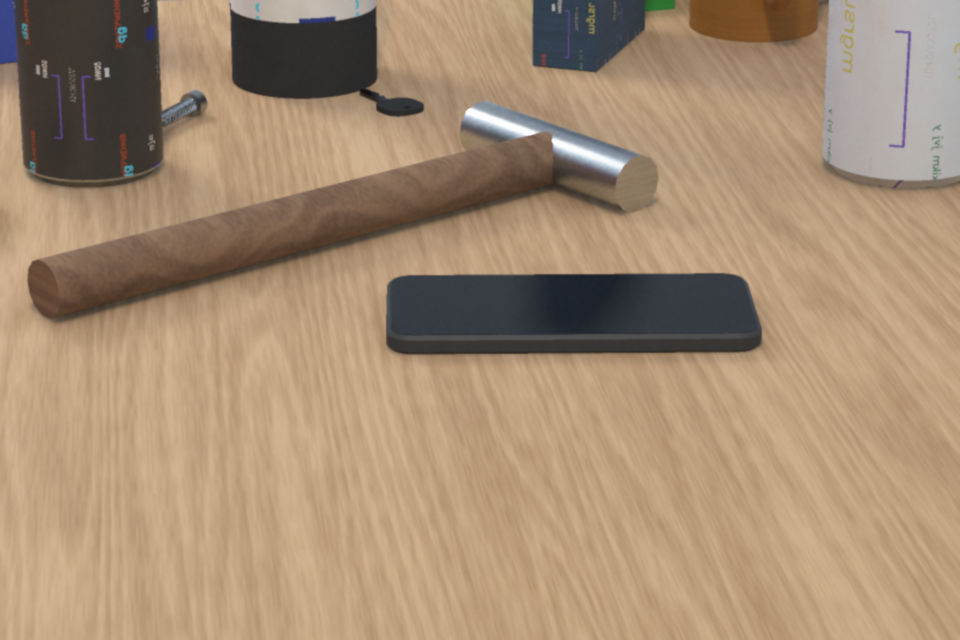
The hammer at (350, 210) and the key at (393, 104): which is further from the camera?
A) the hammer B) the key
Answer: B) the key
The bolt at (185, 107) and the phone at (571, 314): which is further from the camera?
A) the phone B) the bolt
Answer: B) the bolt
The spot at pixel (509, 165) and the spot at pixel (613, 2): which is further from the camera?
A) the spot at pixel (509, 165) B) the spot at pixel (613, 2)
Answer: B) the spot at pixel (613, 2)
The spot at pixel (117, 11) and the spot at pixel (173, 12): which is further from the camera?
A) the spot at pixel (117, 11) B) the spot at pixel (173, 12)
Answer: B) the spot at pixel (173, 12)
